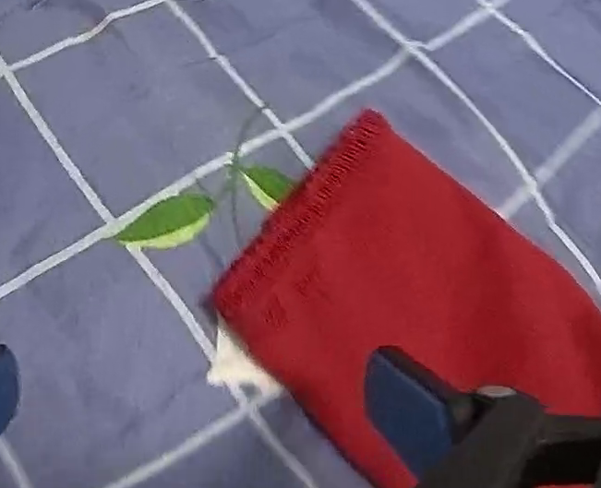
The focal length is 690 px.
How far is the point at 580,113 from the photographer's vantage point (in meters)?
0.27

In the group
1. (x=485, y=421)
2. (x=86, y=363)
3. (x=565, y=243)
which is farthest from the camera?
(x=565, y=243)

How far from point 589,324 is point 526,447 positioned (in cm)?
14.9

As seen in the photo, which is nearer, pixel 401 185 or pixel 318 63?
pixel 401 185

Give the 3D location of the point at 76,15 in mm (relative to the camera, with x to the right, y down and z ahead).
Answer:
(-83, -86, 238)

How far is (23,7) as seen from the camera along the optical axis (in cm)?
23.6

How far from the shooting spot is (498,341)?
0.700 feet

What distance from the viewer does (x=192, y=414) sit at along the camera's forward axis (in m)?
0.19

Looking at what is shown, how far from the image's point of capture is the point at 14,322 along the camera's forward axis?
0.19 metres

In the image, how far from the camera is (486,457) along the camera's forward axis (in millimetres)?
85

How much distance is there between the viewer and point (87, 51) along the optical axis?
23.3 centimetres

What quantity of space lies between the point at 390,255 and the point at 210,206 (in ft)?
0.20

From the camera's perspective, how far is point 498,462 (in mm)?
83

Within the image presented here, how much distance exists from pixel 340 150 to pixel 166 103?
62 millimetres

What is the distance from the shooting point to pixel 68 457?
0.18 metres

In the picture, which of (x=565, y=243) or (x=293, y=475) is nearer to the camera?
(x=293, y=475)

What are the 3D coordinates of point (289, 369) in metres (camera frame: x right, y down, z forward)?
(-0.003, 0.037, 0.202)

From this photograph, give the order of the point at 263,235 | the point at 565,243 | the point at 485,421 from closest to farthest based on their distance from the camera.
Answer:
1. the point at 485,421
2. the point at 263,235
3. the point at 565,243

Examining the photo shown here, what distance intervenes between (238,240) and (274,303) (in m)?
0.03

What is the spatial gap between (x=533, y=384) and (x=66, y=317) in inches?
5.81

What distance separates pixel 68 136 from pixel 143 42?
4.8 centimetres

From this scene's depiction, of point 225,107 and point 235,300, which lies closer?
point 235,300

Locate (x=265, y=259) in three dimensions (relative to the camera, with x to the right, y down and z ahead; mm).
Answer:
(-11, 5, 211)
